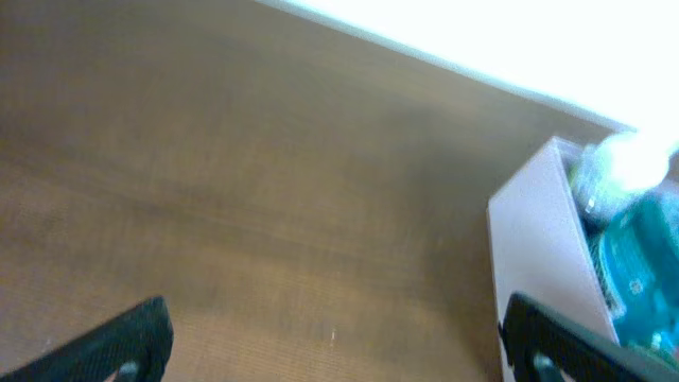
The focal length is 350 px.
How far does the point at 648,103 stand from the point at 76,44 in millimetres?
808

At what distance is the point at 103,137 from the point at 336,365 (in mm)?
255

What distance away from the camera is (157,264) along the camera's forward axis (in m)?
0.227

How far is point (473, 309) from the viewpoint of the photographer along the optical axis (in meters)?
0.268

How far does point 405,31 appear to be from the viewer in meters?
0.543

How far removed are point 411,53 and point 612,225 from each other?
1.287 feet

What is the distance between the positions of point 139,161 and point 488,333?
0.993ft

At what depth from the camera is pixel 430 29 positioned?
535 millimetres

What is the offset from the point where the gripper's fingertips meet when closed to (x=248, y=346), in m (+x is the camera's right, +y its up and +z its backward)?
(-0.056, -0.062, -0.116)

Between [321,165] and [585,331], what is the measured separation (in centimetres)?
26.9

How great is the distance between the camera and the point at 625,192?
227 millimetres

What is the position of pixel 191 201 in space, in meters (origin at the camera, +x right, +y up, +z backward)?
(-0.115, -0.008, -0.264)

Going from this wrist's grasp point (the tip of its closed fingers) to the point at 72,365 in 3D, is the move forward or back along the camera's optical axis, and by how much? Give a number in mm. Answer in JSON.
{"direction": "back", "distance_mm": 33}

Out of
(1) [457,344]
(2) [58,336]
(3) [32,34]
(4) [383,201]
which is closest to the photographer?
(2) [58,336]

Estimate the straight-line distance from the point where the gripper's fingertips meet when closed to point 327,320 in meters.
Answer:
0.148

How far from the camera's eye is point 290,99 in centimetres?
37.6

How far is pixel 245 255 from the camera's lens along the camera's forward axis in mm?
248

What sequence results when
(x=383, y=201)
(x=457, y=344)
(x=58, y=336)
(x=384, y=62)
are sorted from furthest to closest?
(x=384, y=62) > (x=383, y=201) > (x=457, y=344) > (x=58, y=336)

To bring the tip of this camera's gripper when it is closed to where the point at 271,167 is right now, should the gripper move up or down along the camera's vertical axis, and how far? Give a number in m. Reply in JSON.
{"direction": "up", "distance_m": 0.055}

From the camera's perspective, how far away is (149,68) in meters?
0.349

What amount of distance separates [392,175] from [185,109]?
20.8 centimetres

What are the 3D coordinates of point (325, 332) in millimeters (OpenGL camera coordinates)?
(-11, -94, -228)

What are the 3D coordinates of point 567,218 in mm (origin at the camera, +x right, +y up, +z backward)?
(157, -19, -238)

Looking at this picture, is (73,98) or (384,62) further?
(384,62)

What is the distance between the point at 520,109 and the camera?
1.644 feet

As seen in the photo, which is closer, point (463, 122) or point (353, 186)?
point (353, 186)

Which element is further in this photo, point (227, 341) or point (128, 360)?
point (227, 341)
